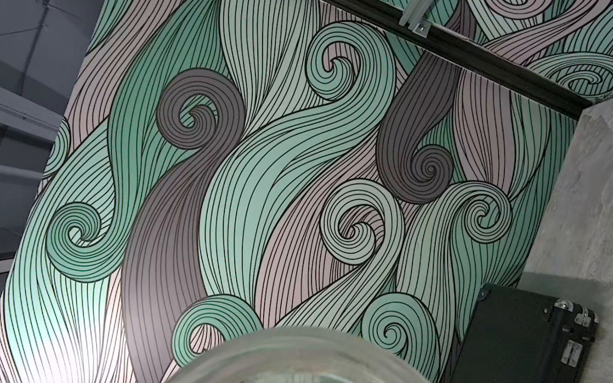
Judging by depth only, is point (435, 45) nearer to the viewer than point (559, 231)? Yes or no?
No
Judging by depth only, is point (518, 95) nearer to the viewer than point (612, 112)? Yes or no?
No
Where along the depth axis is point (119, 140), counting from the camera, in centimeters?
Approximately 68.6 cm
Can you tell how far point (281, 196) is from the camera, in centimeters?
Approximately 70.4 cm
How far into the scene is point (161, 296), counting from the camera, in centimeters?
Approximately 67.3 cm
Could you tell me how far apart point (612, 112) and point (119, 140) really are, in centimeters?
Approximately 90.1 cm
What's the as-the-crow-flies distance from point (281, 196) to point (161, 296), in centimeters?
Approximately 30.8 cm
